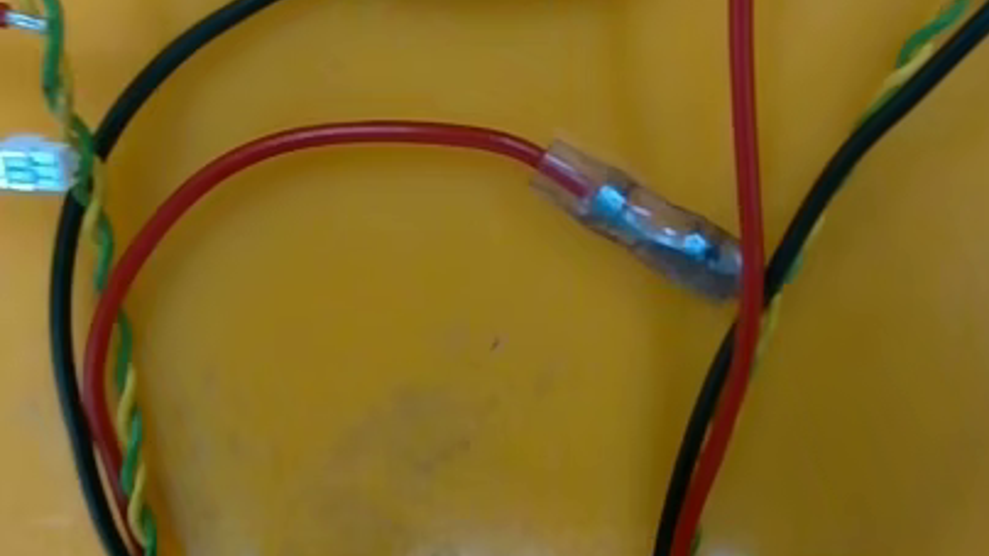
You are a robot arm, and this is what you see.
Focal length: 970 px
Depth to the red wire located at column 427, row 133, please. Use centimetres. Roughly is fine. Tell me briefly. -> 8 centimeters, roughly.
